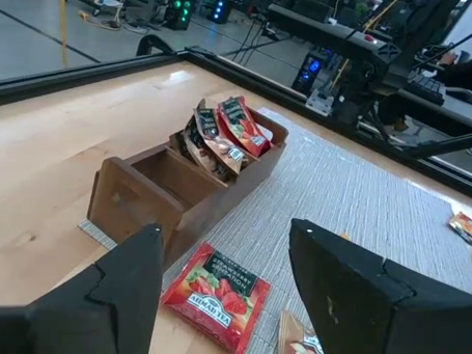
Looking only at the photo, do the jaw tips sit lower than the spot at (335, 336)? no
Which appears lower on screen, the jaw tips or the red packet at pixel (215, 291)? the red packet at pixel (215, 291)
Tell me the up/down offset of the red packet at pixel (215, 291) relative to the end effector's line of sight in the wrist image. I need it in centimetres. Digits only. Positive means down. +11.6
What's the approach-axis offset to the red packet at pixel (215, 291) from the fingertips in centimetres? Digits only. 10.9
